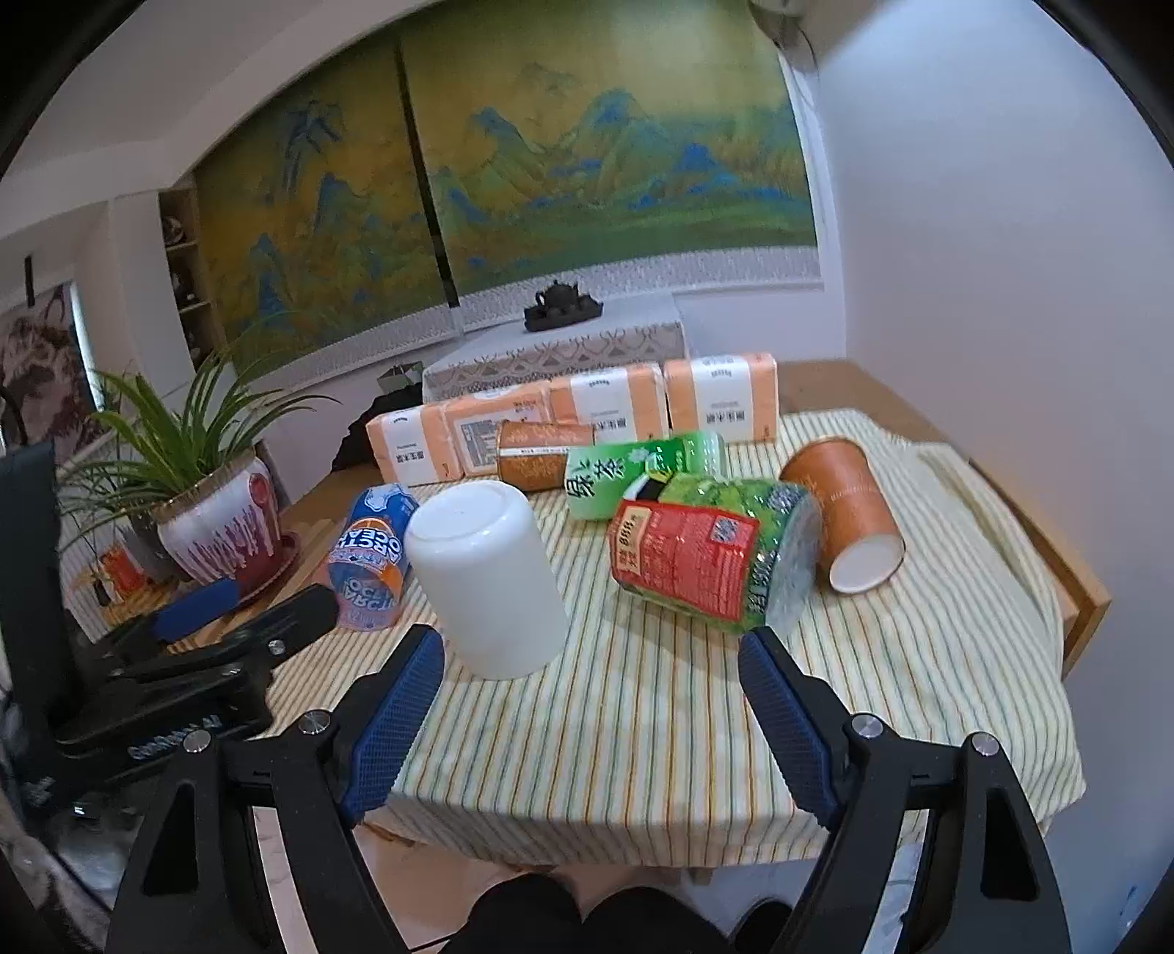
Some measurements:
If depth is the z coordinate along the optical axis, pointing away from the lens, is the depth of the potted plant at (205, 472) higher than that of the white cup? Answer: Yes.
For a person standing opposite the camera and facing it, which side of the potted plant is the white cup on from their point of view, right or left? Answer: Left.
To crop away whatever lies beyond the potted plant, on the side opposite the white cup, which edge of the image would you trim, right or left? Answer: Left.
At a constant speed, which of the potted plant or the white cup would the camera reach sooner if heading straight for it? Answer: The white cup.
